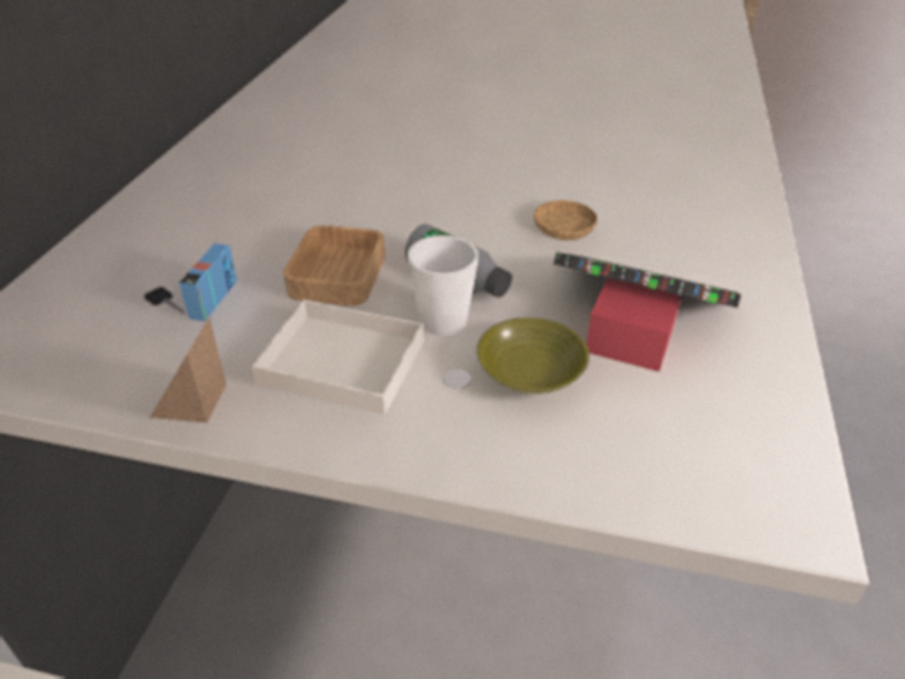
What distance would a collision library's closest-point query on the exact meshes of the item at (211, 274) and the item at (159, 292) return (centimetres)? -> 0.9 cm
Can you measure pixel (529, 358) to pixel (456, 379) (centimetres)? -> 7.5 cm
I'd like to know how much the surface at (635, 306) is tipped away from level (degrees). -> 0°
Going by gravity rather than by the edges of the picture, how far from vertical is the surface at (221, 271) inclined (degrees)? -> 1°
